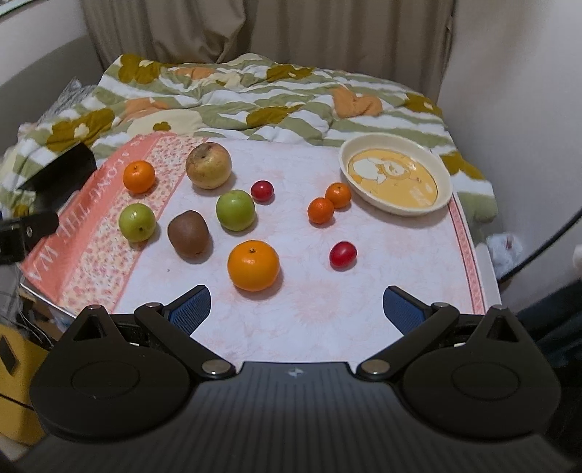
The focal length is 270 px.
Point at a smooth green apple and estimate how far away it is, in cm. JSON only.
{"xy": [137, 222], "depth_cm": 31.5}
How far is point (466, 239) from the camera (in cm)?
35.3
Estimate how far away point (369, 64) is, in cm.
131.5
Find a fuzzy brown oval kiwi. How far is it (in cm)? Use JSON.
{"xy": [188, 234], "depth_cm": 31.2}
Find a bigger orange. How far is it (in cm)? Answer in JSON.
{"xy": [253, 265], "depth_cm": 28.0}
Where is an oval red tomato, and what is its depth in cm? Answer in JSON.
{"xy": [342, 254], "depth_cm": 32.1}
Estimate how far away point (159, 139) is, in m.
0.50
